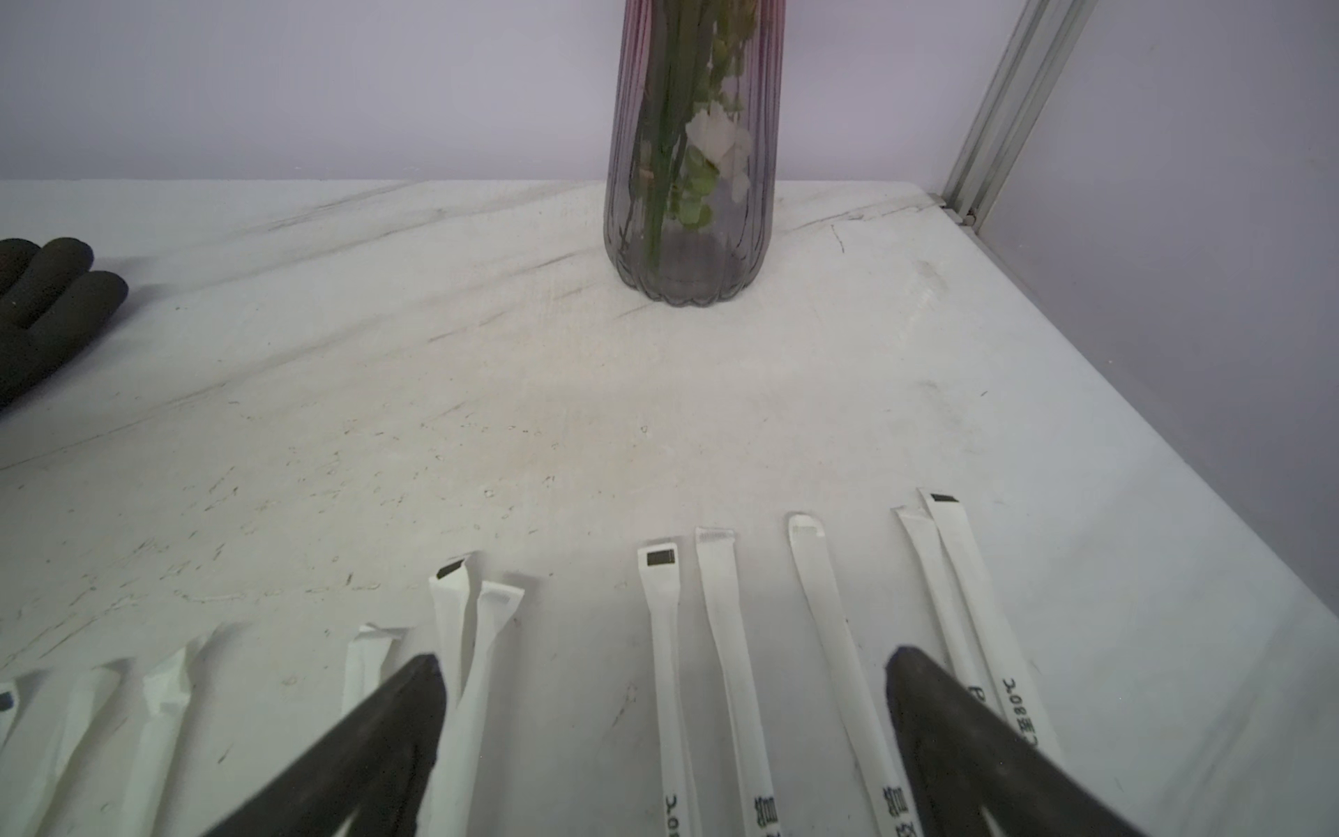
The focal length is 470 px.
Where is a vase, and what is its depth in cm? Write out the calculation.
Location: (688, 217)
Edges: (611, 145), (775, 155)
Apparent size = sqrt((775 - 611)**2 + (155 - 145)**2) = 164 px
Actual size ~ 9.1 cm
Distance from the camera = focal length * actual size / apparent size = 470 * 9.1 / 164 = 26.1 cm
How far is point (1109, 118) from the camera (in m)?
0.309
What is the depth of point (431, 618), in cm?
16.3
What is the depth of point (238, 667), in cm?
15.1
